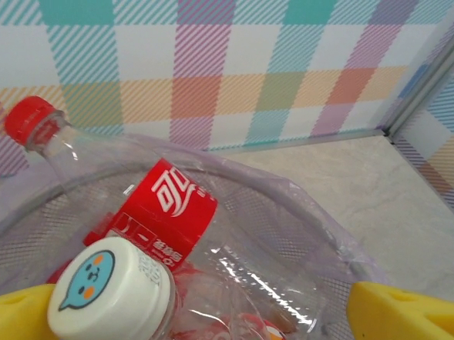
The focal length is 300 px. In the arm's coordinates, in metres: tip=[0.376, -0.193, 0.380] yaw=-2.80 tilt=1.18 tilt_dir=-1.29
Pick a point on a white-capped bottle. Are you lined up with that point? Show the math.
White-capped bottle: pixel (111, 296)
Spot straight below the gripper: below the image
Gap right in the image ≈ -0.026 m
Gap up in the image ≈ -0.007 m (measured in the arm's xy plane; from this camera angle, the point appears above the landing spot)
Image right, in the arm's axes = (cos(yaw), sin(yaw)) = (cos(-2.80), sin(-2.80)) = (-0.942, -0.335)
Image up, in the arm's axes = (-sin(yaw), cos(yaw)) = (0.335, -0.942)
Move = gap right * image right + gap up * image up = -0.026 * (-0.942, -0.335) + (-0.007) * (0.335, -0.942) = (0.022, 0.015) m
Target = tip + move = (0.376, -0.193) + (0.022, 0.015) = (0.398, -0.178) m
Distance to move = sqrt(0.022^2 + 0.015^2) = 0.027 m
Lined up (within 0.02 m)? 0.027 >= 0.02, so no
